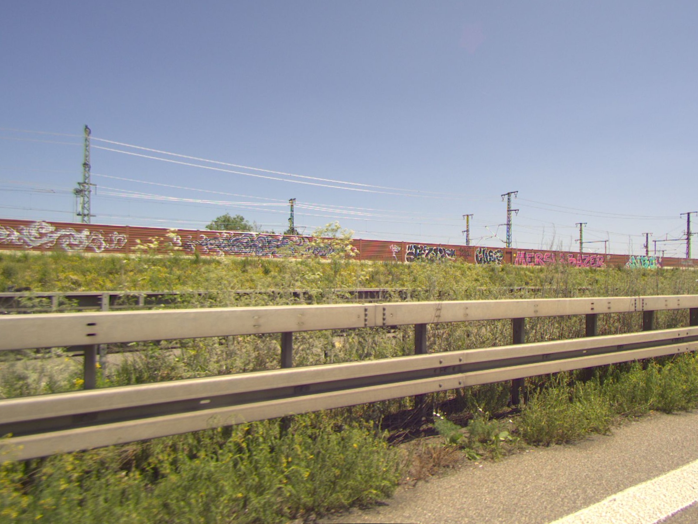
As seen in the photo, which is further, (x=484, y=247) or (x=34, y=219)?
(x=484, y=247)

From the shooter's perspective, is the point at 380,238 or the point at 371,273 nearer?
the point at 371,273

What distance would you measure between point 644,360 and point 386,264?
35192mm

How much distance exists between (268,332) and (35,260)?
32035 millimetres

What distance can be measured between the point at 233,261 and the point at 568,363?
32.4 m

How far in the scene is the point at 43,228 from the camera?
31.0 meters

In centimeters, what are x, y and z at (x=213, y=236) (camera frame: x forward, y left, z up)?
(3611, 1107, 202)

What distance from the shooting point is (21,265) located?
27944 mm

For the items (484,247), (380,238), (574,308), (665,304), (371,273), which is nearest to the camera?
(574,308)

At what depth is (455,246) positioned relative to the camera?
48078 millimetres

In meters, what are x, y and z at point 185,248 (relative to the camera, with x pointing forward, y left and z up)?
(35.14, 13.02, 1.03)

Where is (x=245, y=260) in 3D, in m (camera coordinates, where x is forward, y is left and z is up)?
(35.00, 8.26, 0.07)

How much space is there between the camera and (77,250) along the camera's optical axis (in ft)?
100

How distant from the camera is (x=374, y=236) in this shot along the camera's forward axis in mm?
43145

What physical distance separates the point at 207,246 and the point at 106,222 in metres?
7.20

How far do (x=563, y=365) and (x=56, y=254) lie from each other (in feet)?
109

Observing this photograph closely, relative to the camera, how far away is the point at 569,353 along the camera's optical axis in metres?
4.53

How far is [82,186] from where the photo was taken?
132ft

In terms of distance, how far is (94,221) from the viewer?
106 feet

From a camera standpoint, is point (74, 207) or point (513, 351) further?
point (74, 207)

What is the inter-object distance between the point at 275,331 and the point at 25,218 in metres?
34.8

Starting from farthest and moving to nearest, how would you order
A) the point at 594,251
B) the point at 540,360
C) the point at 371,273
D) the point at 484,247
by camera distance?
1. the point at 594,251
2. the point at 484,247
3. the point at 371,273
4. the point at 540,360

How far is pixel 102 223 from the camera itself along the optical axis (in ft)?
107
